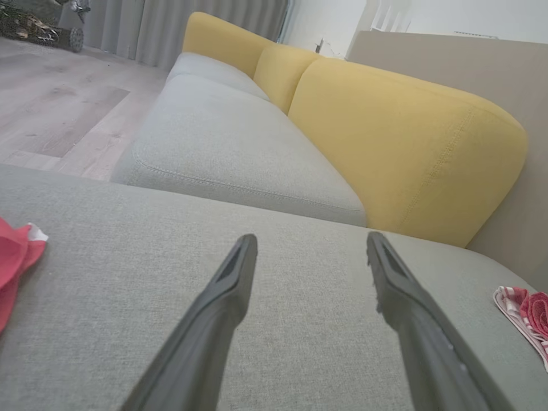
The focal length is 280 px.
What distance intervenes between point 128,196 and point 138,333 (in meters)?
0.20

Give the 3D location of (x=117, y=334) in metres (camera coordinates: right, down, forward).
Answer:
(-0.104, 0.086, 0.194)

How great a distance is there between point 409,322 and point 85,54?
337.1 centimetres

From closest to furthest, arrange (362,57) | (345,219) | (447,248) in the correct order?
(447,248) < (345,219) < (362,57)

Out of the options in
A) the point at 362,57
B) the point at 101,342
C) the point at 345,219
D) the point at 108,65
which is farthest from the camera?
the point at 108,65

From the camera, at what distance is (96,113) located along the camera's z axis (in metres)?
1.55

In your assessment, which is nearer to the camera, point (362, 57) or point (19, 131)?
point (19, 131)

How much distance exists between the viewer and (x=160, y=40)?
3165mm

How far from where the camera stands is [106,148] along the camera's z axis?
125.2 cm

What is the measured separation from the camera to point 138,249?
27.1cm

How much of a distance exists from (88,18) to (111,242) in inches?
142.63

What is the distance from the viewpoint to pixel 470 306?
1.136ft

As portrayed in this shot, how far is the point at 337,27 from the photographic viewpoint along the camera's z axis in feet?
6.24

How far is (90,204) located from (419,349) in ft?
1.13

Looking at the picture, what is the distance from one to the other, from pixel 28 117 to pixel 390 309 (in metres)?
1.65

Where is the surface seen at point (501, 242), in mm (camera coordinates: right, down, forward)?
(625, 102, 683)

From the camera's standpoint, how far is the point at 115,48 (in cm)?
310.7

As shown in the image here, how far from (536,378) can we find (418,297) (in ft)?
1.22

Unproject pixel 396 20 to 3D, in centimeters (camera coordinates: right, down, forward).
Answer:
(72.4, -110.1, 159.7)

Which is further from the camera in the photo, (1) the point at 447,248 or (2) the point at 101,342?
(1) the point at 447,248

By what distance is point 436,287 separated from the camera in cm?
36.1

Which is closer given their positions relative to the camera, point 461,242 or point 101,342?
point 101,342

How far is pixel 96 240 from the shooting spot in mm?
268
